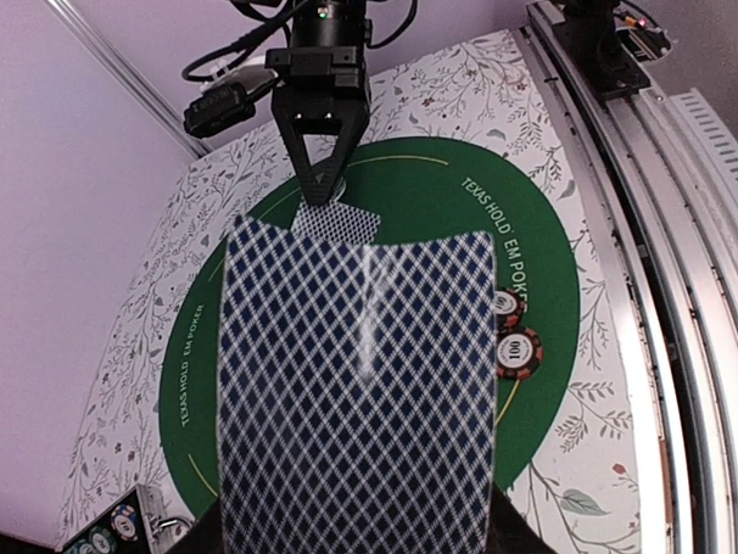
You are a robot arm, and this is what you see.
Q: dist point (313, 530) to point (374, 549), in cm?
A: 1.1 cm.
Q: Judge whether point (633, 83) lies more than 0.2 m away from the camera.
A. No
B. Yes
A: B.
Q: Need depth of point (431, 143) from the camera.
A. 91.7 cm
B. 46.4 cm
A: B.
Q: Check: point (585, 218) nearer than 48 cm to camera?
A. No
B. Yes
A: B.
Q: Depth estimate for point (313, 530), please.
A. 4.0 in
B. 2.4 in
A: B.
